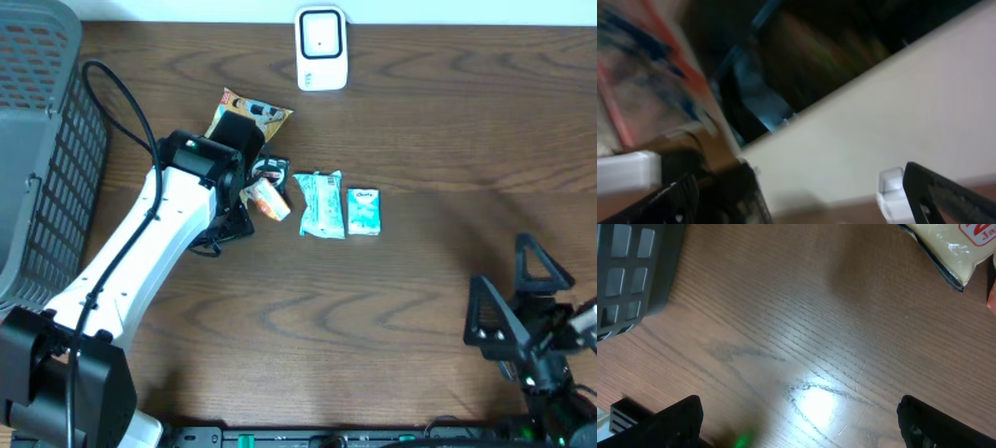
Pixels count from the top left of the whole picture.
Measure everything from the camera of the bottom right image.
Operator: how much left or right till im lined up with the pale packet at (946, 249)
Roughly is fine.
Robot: right by 10 cm
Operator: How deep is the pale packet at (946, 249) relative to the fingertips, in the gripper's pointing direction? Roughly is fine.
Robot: 7 cm
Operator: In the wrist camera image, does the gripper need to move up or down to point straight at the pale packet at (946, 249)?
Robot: up
